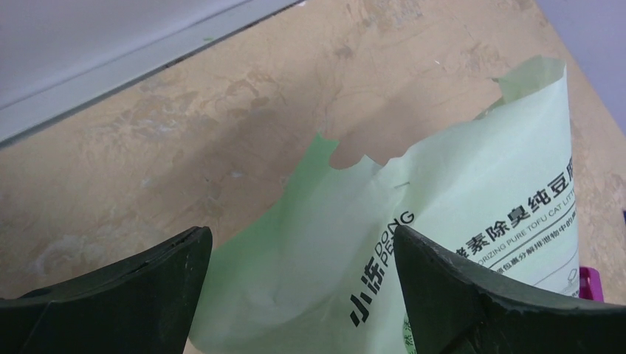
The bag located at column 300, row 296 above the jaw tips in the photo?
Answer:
No.
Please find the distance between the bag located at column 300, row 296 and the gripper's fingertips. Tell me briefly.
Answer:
My estimate: 2.8 cm.
